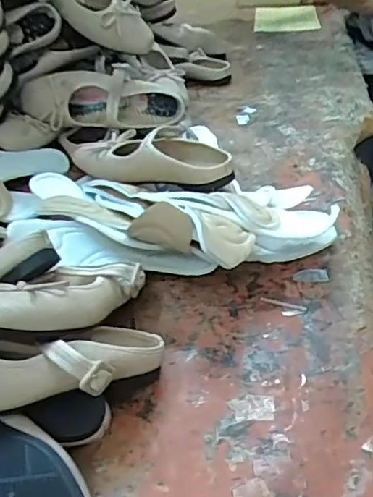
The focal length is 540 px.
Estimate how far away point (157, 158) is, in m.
0.681
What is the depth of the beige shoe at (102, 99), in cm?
81.5
